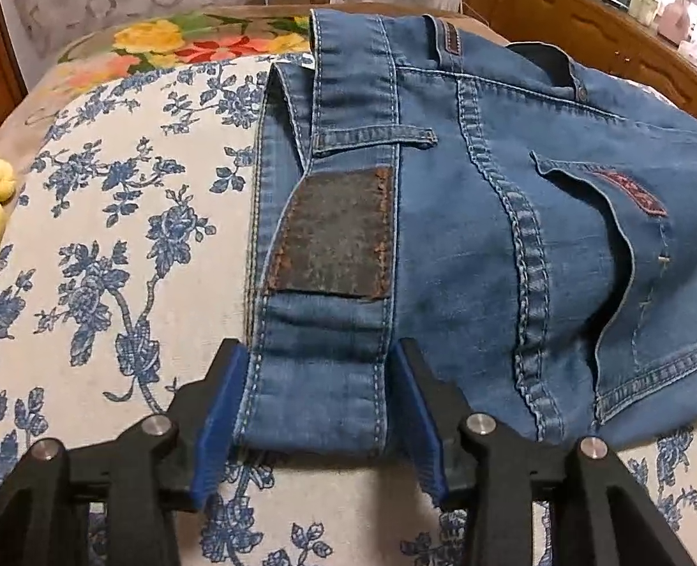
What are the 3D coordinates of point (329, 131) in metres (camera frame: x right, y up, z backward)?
(-0.008, 0.069, -0.170)

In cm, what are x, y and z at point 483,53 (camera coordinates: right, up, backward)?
(8.4, 13.4, -19.6)

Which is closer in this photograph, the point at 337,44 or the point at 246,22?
the point at 337,44

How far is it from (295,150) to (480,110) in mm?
100

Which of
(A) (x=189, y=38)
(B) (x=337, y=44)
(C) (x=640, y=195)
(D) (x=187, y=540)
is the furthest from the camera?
(A) (x=189, y=38)

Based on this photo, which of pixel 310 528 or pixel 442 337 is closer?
pixel 310 528

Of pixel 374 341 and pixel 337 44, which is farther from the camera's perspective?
pixel 337 44

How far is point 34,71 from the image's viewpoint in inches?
51.17

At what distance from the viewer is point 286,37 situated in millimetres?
915

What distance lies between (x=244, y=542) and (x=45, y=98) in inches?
38.05

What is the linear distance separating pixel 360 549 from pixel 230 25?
1221mm

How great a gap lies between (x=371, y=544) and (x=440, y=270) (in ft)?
0.291

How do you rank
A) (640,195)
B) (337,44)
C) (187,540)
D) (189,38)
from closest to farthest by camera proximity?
1. (187,540)
2. (640,195)
3. (337,44)
4. (189,38)

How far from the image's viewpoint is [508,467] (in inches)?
2.64

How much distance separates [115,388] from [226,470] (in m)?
0.048

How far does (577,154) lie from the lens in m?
0.178

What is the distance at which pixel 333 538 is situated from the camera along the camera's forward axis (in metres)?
0.099

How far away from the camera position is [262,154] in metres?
0.178

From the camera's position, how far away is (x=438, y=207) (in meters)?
0.137

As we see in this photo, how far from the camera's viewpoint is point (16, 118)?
0.567 metres

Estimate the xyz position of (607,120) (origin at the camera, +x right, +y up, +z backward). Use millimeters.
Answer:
(172, 101, -199)

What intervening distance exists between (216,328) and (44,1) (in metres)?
2.098

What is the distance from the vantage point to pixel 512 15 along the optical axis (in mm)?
1499
